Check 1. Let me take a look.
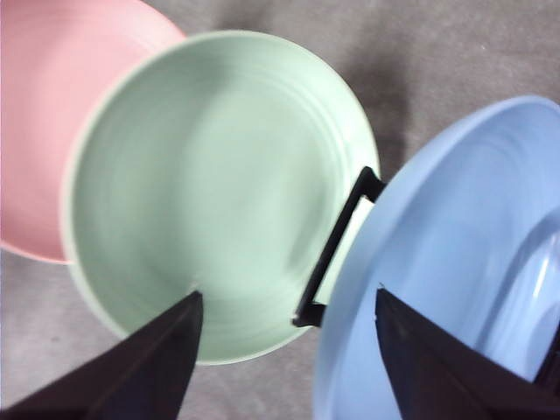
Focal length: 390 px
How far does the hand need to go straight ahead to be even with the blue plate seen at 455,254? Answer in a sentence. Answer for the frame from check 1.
The forward offset of the blue plate seen at 455,254 from the gripper's fingertips along the gripper's pointing direction is 5.6 cm.
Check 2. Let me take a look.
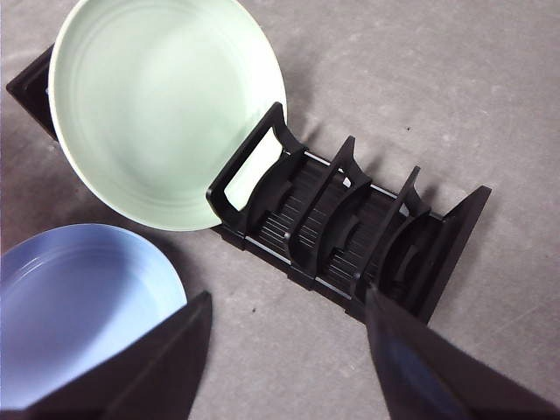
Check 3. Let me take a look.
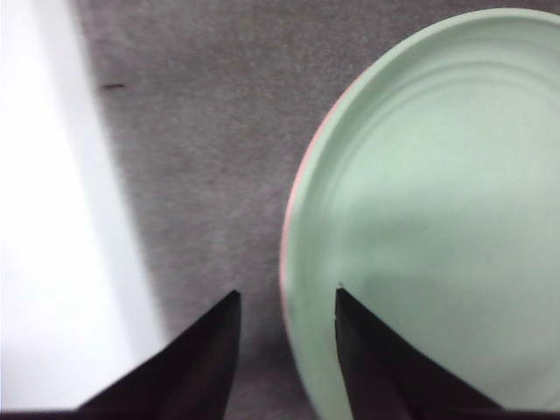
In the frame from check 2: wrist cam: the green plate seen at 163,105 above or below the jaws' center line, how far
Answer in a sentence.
In the wrist camera image, the vertical offset of the green plate seen at 163,105 from the gripper's pointing line is 3.4 cm up.
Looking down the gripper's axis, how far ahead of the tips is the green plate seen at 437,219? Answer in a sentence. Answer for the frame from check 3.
The approach depth from the fingertips to the green plate seen at 437,219 is about 5.8 cm.
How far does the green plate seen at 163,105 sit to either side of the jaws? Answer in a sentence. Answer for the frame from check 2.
The lateral move that lines the hand up with the green plate seen at 163,105 is 10.2 cm to the left.
